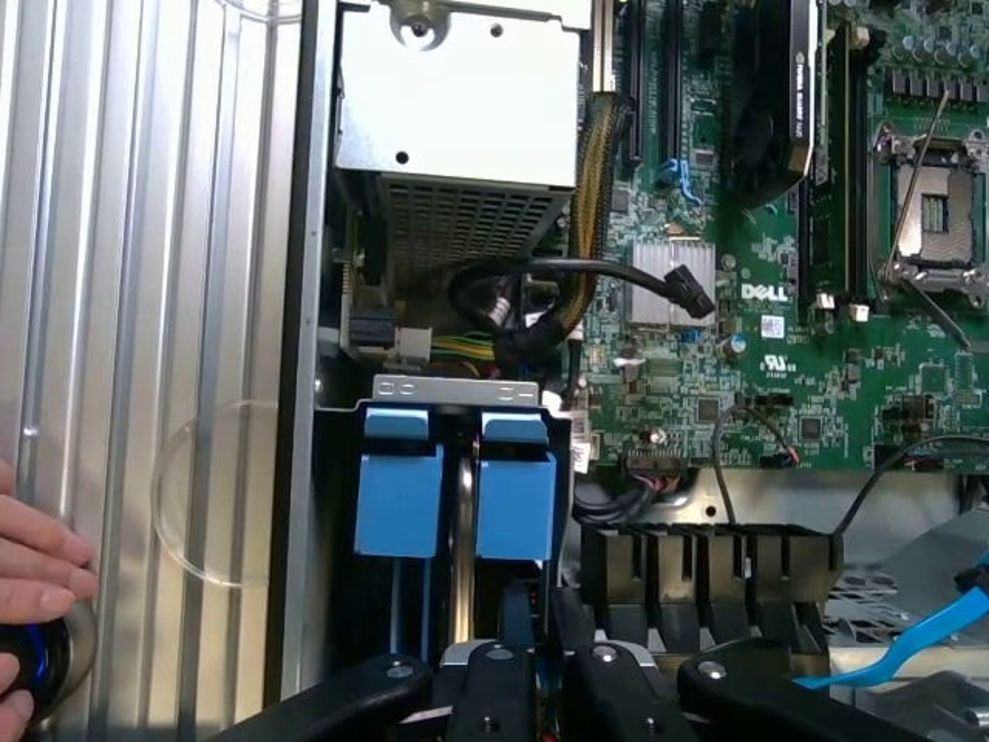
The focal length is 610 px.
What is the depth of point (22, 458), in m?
0.297
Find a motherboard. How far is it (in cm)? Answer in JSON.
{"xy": [771, 371], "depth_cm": 32.4}
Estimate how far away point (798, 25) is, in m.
0.258
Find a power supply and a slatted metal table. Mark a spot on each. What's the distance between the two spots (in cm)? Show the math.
Power supply: at (458, 95), depth ≈ 15.9 cm
Slatted metal table: at (155, 232), depth ≈ 31.2 cm
Offset in the image plane ≈ 16.6 cm
Depth offset = 31.2 − 15.9 = 15.3 cm
Straight-line distance = √(offset in the image plane² + depth offset²) = √(16.6² + 15.3²) = 22.6 cm
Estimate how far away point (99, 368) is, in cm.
30.5
